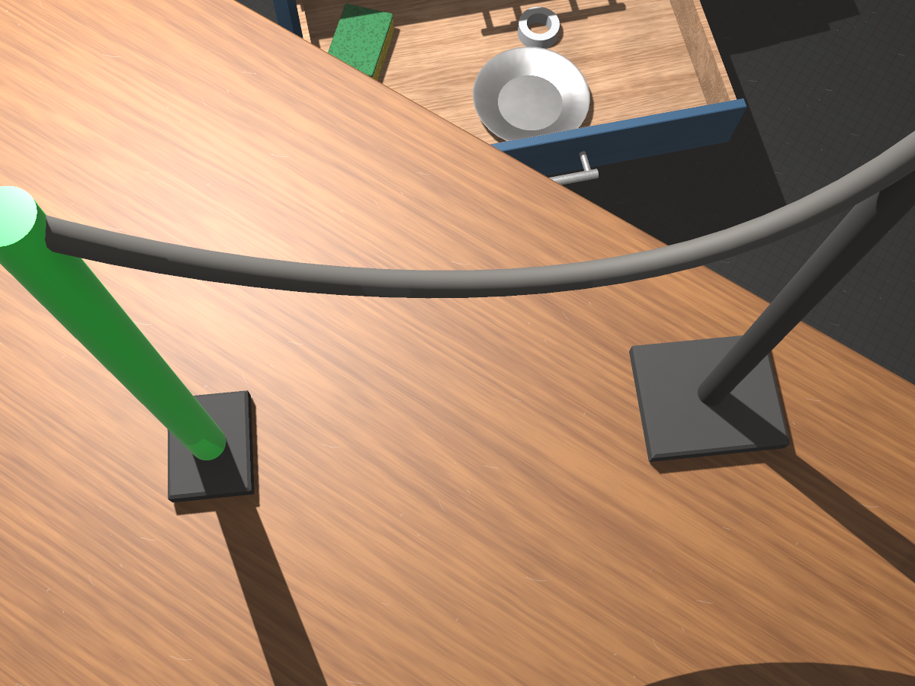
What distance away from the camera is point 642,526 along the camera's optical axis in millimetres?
616

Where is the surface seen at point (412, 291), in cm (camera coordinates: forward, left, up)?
(40.7, 1.9, 2.2)

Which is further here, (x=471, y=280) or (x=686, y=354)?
(x=686, y=354)

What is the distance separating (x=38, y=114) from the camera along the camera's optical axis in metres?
0.711

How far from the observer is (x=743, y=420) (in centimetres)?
62.7

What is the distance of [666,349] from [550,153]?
53.2cm

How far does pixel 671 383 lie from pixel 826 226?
879 mm

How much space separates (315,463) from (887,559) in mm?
372

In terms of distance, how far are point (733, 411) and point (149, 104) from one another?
47.6 cm

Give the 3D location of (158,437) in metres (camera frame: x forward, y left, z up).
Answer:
(0.629, 0.196, -0.062)

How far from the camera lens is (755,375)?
25.10 inches

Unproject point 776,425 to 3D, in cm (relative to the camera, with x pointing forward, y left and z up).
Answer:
(62.6, -20.8, -5.4)

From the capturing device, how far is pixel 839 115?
4.793 feet

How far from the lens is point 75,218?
682mm

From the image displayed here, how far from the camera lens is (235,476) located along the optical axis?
0.607 m

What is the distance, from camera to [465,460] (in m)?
0.629

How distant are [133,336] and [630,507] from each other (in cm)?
33.9

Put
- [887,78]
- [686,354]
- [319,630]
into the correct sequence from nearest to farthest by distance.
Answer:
[319,630]
[686,354]
[887,78]

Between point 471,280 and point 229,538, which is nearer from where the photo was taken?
point 471,280

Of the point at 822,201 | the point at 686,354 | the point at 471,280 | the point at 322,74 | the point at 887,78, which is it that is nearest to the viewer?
the point at 822,201

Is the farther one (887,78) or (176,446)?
(887,78)

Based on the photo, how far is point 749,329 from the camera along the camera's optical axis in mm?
529

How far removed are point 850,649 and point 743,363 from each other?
198 millimetres
